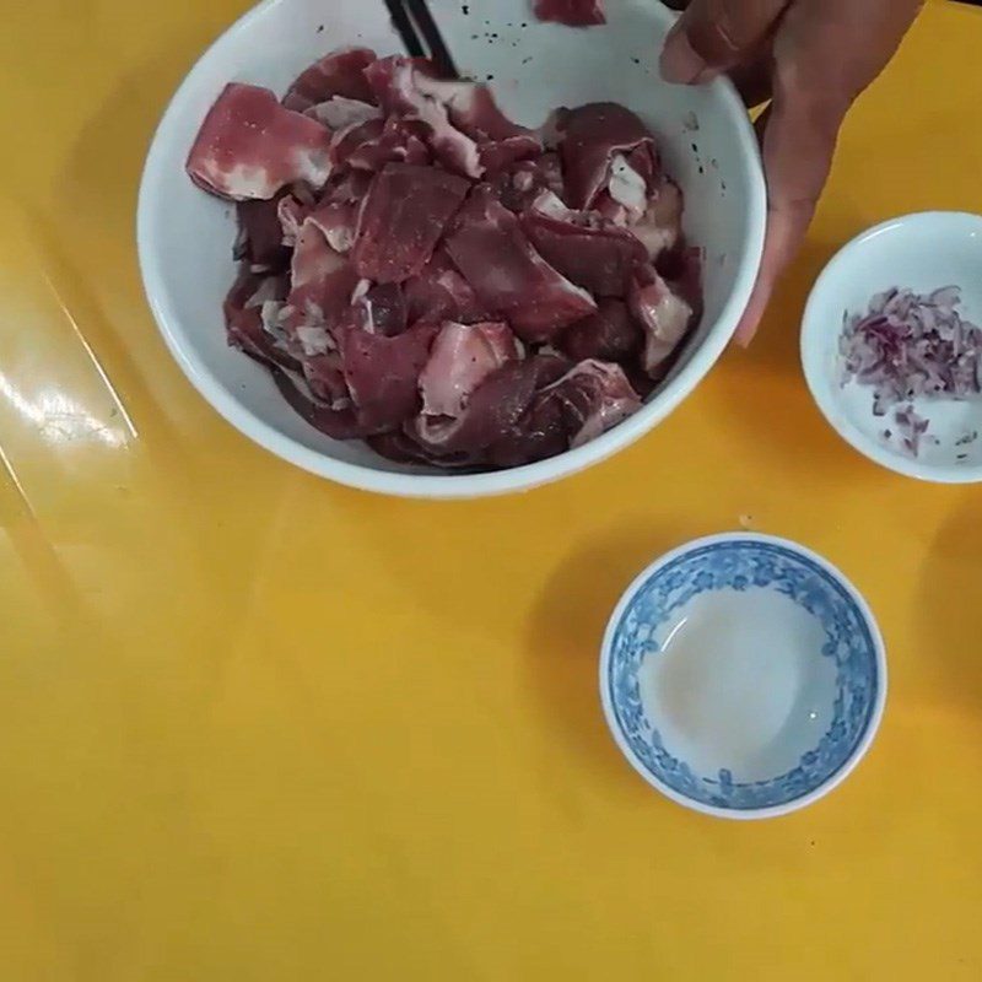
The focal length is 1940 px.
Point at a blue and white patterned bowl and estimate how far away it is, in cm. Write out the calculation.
Location: (743, 675)
Opposite edges: (618, 606), (868, 746)
Apparent size = √((868 - 618)² + (746 - 606)²) = 287 px
True size ≈ 9.9 cm
Depth = focal length × true size / apparent size = 1940 × 9.9 / 287 = 66.9 cm
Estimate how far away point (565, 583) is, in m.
0.685
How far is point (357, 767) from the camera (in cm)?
67.0
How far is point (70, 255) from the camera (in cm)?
73.0
